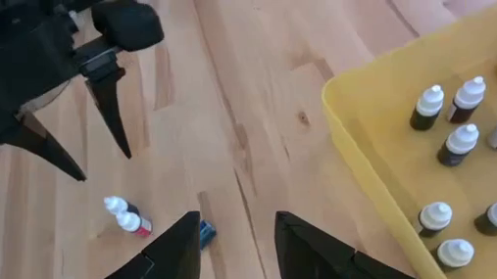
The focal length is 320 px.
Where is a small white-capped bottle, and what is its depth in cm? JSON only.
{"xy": [472, 92], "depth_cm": 24.8}
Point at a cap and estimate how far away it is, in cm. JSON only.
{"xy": [456, 251], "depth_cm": 20.9}
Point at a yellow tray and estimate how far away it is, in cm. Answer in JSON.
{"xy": [371, 94], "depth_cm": 28.6}
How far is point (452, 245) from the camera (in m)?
0.212
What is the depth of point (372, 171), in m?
0.234
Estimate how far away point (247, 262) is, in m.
0.287
